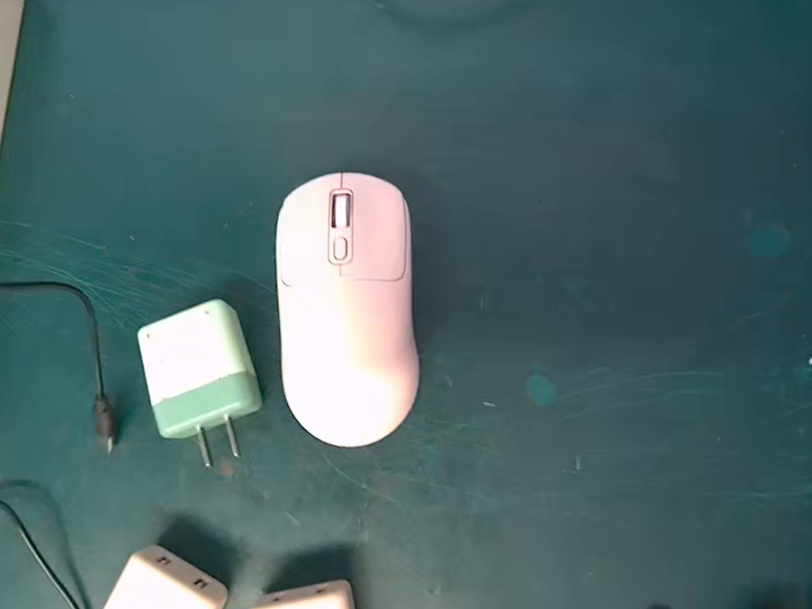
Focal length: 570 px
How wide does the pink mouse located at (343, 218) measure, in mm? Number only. 55
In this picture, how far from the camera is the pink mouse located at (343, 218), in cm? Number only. 24.6
